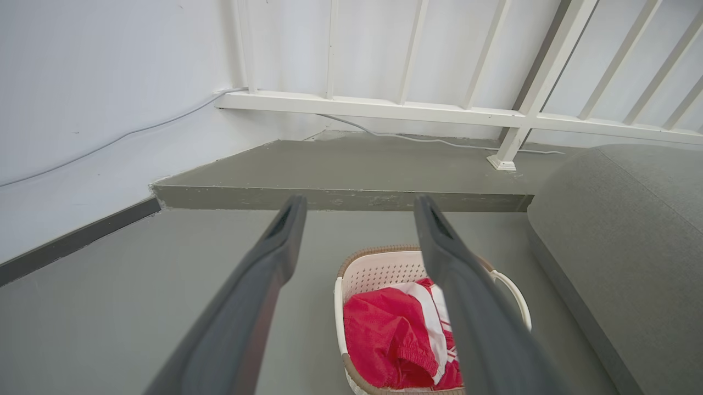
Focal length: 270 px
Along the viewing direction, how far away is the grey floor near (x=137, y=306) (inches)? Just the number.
19.3
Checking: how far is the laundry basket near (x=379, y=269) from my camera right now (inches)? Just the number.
20.0
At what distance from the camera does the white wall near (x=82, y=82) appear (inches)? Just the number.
17.6
